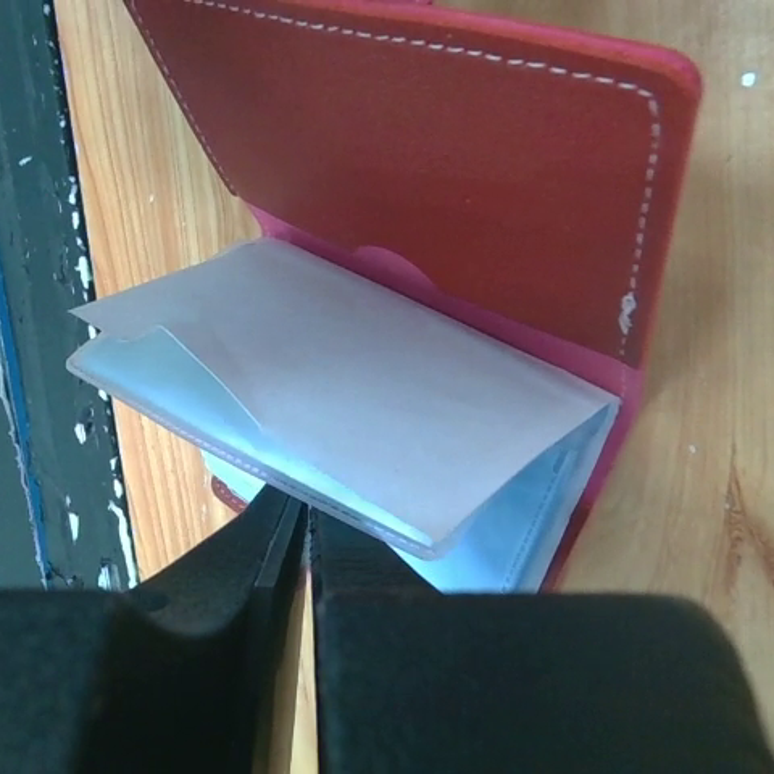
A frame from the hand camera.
distance left right from fingers to the card holder at x=324, y=382?
Answer:
right by 0.4 cm
